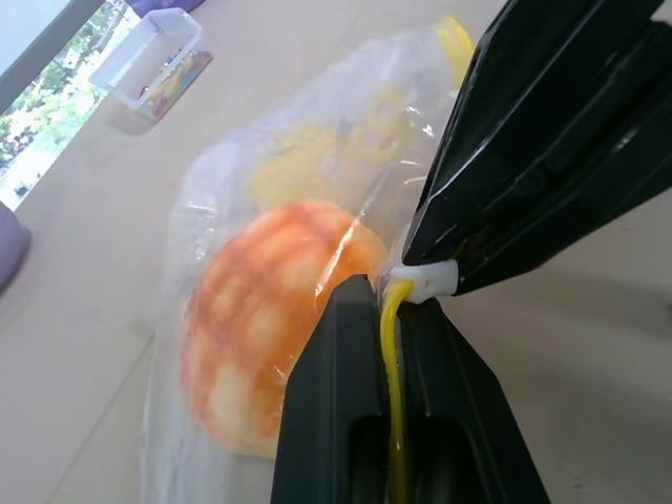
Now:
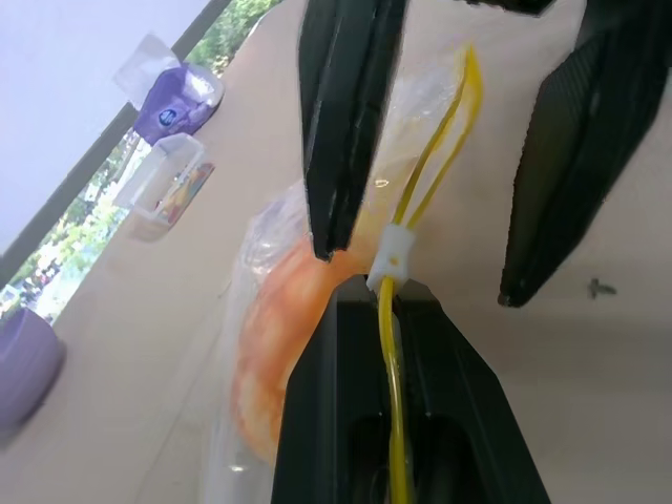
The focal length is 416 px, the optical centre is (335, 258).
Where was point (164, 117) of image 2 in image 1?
out of view
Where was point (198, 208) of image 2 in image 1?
[189, 105]
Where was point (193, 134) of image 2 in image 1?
[191, 12]
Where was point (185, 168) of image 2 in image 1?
[178, 53]
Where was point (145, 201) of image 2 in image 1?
[127, 84]
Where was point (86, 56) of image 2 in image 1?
out of view
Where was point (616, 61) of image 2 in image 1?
on the gripper
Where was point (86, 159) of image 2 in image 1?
[63, 17]
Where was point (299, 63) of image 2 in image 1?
moved
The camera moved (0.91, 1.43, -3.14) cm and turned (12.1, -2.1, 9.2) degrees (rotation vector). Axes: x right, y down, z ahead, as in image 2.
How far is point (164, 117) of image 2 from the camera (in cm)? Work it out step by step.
Match in image 1: out of view, so can't triangulate
Depth ≈ 49.9 cm
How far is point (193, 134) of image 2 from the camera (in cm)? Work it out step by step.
Match in image 1: (191, 12)
Lens distortion: small
Without the rotation = (191, 12) rotated by (-12.1, 2.1, -9.2) degrees = (192, 142)
Disparity in y = 142 - 134 = 8 px, too small to triangulate
Depth ≈ 52.0 cm
